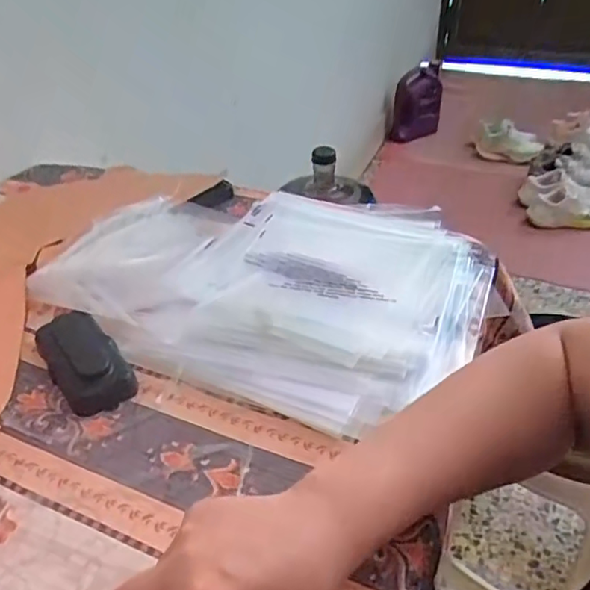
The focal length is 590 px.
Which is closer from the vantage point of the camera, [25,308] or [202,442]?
[202,442]

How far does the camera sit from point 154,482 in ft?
1.302

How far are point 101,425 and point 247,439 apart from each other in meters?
0.108

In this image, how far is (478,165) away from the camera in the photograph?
2176 mm

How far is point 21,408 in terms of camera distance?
0.447 meters

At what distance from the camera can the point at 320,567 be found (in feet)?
0.943

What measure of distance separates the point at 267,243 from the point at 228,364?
167mm

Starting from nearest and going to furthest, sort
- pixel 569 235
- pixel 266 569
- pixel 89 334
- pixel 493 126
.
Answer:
pixel 266 569 → pixel 89 334 → pixel 569 235 → pixel 493 126

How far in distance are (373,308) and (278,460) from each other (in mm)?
157

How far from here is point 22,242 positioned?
631 mm

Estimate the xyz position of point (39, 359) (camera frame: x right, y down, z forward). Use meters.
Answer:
(-0.208, 0.053, 0.484)

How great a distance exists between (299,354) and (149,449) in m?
0.131

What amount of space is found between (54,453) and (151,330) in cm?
12.1

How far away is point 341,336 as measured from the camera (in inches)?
18.37

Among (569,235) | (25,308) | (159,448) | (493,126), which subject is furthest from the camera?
(493,126)

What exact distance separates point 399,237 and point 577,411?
0.280 meters

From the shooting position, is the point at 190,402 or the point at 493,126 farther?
the point at 493,126

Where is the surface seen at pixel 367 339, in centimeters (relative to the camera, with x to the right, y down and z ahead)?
(5.7, 3.5, 46.2)

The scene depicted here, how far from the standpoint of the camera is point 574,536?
1.084 meters

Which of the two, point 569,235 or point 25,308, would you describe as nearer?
point 25,308

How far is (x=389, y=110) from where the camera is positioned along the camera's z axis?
212.7cm

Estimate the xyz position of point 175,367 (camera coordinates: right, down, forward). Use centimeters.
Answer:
(-9.4, 5.7, 46.7)

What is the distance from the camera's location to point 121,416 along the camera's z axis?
44.0 centimetres
